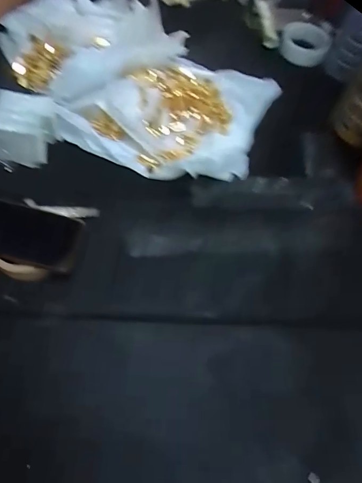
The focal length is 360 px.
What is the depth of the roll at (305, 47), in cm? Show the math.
Endpoints: (279, 44), (331, 44)
Actual size ≈ 10.2 cm
Size in pixels = 331 − 279 = 52 px
Depth = focal length × actual size / size in pixels = 360 × 10.2 / 52 = 70.6 cm
